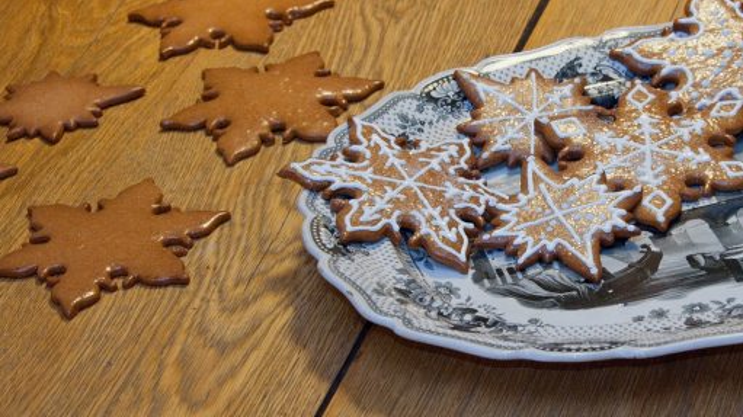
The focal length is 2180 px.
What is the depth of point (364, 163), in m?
0.987
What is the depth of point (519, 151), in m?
1.002
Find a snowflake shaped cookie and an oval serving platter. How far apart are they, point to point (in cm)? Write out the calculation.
Snowflake shaped cookie: pixel (402, 192), depth ≈ 97.2 cm
Oval serving platter: pixel (735, 240), depth ≈ 95.9 cm
Difference across the image ≈ 14.9 cm
Depth difference = 97.2 - 95.9 = 1.3 cm
Total distance = √(difference across the image² + depth difference²) = √(14.9² + 1.3²) = 15.0 cm
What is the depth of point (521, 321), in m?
0.924
